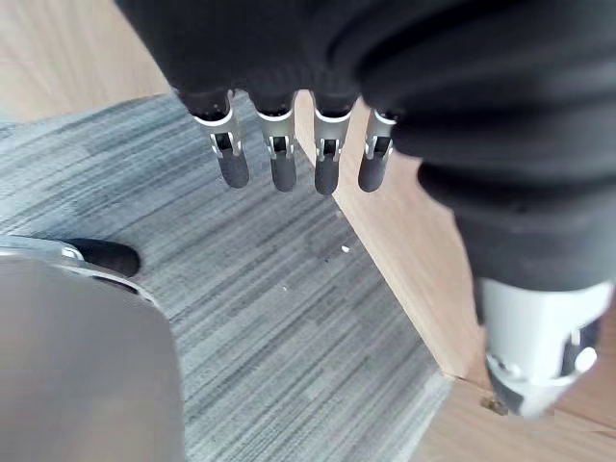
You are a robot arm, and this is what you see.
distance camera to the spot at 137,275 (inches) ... 20.5
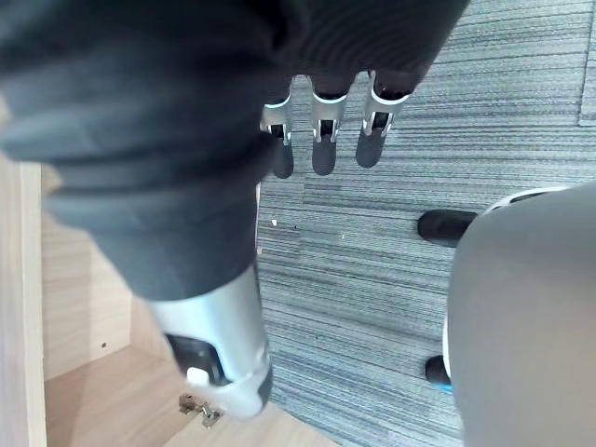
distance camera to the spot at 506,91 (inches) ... 19.2
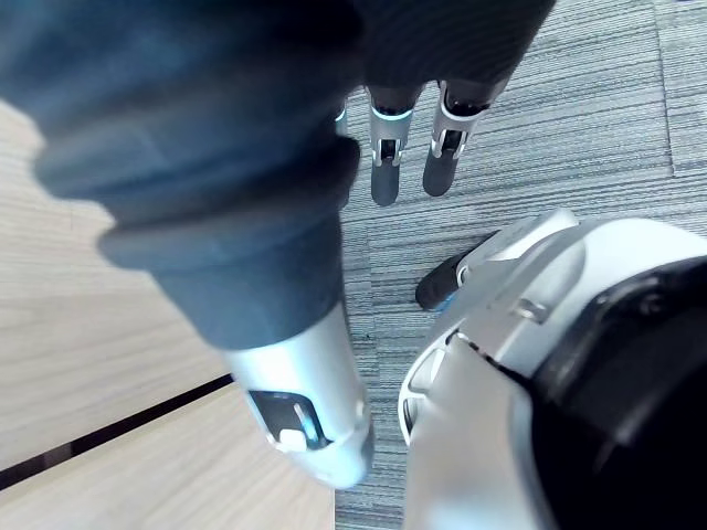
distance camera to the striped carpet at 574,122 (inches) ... 20.7
